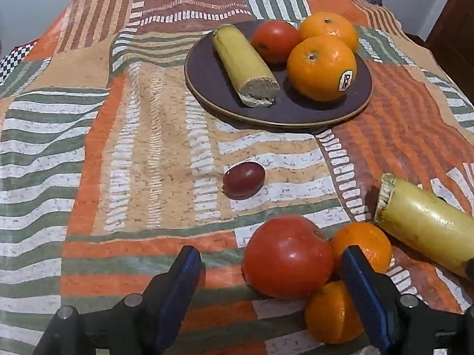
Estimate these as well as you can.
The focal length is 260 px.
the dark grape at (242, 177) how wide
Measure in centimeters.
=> ~2.7 cm
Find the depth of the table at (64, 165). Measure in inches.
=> ~6.3 in
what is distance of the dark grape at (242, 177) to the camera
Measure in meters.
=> ~0.158 m
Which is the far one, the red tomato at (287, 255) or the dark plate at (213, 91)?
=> the dark plate
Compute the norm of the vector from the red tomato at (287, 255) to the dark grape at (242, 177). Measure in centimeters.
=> ~6.3 cm
